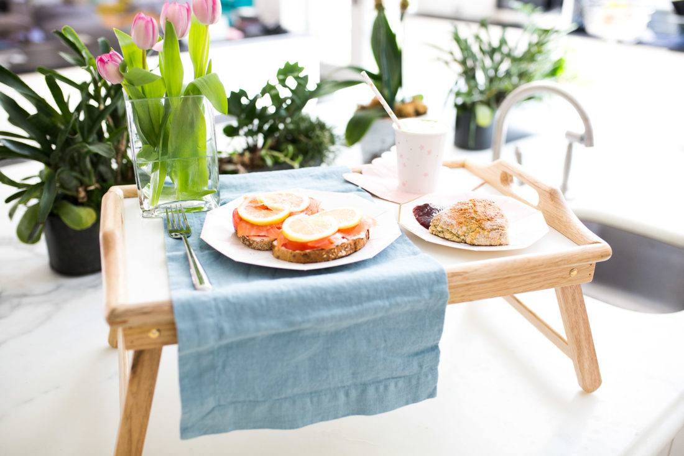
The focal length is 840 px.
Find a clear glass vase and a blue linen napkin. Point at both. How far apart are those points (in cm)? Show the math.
Clear glass vase: at (173, 152), depth ≈ 94.8 cm
Blue linen napkin: at (301, 329), depth ≈ 81.0 cm
Gap in the image plane ≈ 23.6 cm
Depth gap = 94.8 − 81.0 = 13.8 cm
Total distance = √(gap in the image plane² + depth gap²) = √(23.6² + 13.8²) = 27.3 cm
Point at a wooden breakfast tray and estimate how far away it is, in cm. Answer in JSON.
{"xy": [459, 266], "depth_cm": 85.9}
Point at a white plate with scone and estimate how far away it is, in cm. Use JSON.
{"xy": [476, 222], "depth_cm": 91.8}
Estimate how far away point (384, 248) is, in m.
0.90
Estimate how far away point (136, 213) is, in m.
0.98
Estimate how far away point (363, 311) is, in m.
0.81
